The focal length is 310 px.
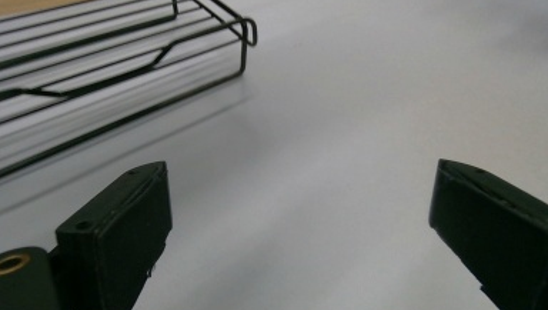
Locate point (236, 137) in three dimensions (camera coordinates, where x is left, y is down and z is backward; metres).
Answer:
(0.025, -0.011, -0.204)

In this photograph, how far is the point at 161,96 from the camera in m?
0.224

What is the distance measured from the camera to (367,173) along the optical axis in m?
0.194

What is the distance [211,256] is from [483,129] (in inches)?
8.34

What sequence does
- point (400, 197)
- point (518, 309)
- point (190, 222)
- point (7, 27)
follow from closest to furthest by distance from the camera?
point (518, 309) < point (190, 222) < point (400, 197) < point (7, 27)

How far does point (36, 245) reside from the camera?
14.8cm

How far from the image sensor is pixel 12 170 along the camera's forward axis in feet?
0.568

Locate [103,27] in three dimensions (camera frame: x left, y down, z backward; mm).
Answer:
(155, -115, -278)

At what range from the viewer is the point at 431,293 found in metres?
0.150

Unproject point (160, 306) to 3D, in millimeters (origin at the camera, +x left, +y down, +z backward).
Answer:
(51, 68, -136)

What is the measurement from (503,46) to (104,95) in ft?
1.207

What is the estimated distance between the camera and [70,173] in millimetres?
176

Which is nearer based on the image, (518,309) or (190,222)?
(518,309)

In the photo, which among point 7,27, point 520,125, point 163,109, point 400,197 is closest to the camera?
point 400,197

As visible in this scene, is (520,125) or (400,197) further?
(520,125)

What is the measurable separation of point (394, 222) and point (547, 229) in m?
0.115

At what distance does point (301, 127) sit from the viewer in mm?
215

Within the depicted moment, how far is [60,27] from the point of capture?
0.273 metres

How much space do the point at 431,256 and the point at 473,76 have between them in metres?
0.189

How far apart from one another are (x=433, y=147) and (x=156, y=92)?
200 millimetres

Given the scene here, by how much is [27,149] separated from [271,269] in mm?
164

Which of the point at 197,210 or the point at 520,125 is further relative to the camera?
the point at 520,125

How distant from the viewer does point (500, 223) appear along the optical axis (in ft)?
0.231
